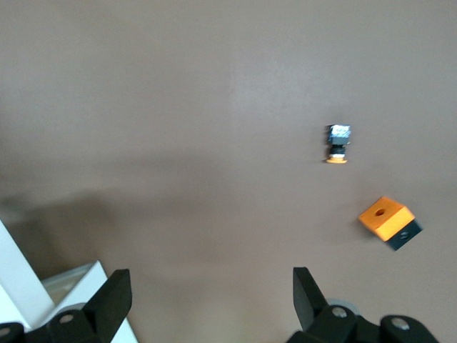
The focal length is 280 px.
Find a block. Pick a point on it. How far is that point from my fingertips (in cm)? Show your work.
Where the fingertips would meet: pixel (212, 273), depth: about 16.4 cm
Block: pixel (388, 218), depth: about 53.9 cm
Ahead = object depth - fingertip depth = 53.9 - 16.4 = 37.5 cm
Right of the fingertips: about 32.1 cm
Down from the fingertips: about 3.0 cm
Distance = sqrt(ahead^2 + right^2 + down^2) = sqrt(37.5^2 + 32.1^2 + 3.0^2) = 49.5 cm
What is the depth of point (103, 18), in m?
0.517
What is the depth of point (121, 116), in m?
0.554
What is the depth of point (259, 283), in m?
0.635
